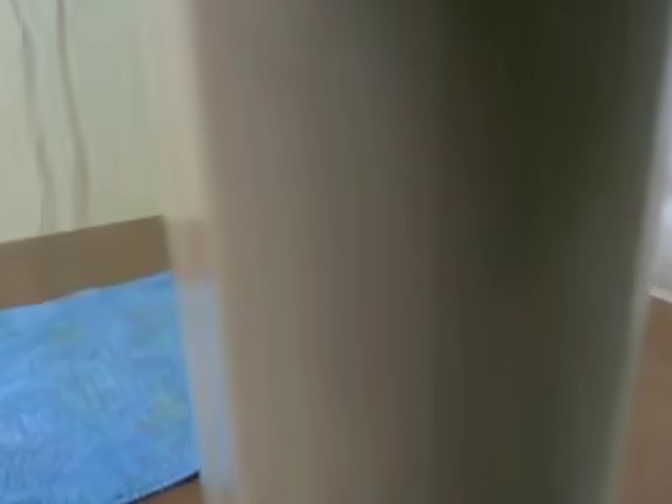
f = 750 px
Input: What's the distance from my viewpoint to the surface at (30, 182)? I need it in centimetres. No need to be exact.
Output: 156 centimetres
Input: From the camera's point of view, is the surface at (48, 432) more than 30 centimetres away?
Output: Yes
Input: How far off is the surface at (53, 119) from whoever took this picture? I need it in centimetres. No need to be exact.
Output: 156 centimetres
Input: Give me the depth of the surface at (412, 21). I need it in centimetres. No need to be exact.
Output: 5 centimetres
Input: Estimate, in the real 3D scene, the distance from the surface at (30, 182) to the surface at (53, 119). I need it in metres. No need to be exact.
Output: 0.13 metres
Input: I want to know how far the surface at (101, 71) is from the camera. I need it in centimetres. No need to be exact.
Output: 158 centimetres
